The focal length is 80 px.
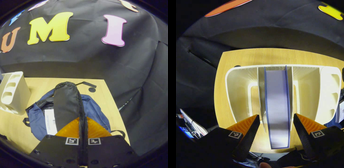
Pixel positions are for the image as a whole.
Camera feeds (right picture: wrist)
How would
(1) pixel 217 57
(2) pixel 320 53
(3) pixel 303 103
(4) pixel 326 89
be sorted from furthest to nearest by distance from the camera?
(1) pixel 217 57 → (2) pixel 320 53 → (3) pixel 303 103 → (4) pixel 326 89

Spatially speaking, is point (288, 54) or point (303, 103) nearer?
point (303, 103)

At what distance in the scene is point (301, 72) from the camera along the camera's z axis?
0.618 feet

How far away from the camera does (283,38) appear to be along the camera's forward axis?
28.2 cm

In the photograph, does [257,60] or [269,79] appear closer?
[269,79]

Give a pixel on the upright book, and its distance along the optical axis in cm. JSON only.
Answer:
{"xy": [278, 107], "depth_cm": 10.1}

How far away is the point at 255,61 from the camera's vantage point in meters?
0.36

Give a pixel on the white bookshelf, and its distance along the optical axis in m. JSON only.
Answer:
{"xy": [238, 93], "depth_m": 0.235}

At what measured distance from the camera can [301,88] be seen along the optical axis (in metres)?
0.28

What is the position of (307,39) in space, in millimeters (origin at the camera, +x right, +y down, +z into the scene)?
(219, -259, 250)

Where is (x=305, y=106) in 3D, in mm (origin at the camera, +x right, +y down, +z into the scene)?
(177, 107, 241)

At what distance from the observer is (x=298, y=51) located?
1.145 feet

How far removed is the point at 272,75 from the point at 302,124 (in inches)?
3.94

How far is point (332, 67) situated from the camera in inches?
5.08

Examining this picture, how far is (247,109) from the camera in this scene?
29.0 centimetres

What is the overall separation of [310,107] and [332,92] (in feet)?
0.31

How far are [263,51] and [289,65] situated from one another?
277mm

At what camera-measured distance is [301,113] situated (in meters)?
0.28

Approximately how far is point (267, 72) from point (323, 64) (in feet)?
1.43
